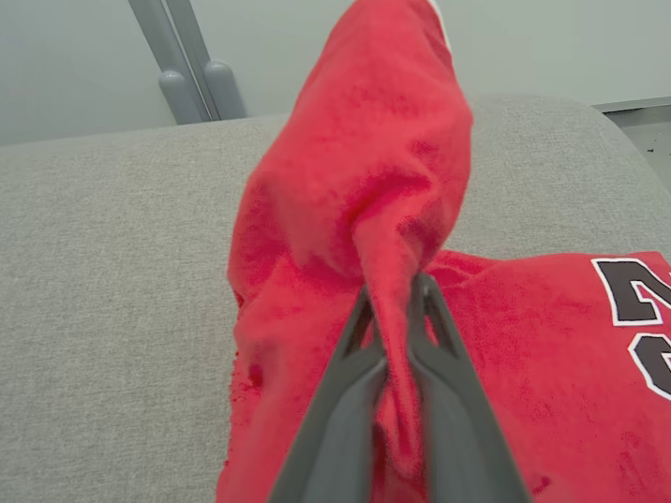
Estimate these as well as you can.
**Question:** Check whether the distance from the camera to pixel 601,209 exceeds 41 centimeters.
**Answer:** no

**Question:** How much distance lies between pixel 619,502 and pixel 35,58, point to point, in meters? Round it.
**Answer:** That's roughly 0.70 meters.

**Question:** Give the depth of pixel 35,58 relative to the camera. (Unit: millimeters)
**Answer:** Roughly 573 millimeters from the viewpoint.

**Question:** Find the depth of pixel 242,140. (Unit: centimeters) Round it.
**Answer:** Maybe 39 centimeters.

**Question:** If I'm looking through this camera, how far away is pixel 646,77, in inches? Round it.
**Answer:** Somewhere near 26 inches.

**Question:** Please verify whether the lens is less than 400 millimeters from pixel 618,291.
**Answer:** yes

